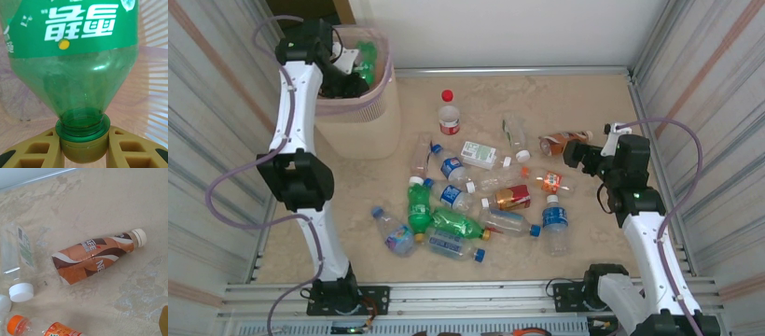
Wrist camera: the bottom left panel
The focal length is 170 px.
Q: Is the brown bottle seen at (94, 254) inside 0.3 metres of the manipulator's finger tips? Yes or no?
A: Yes.
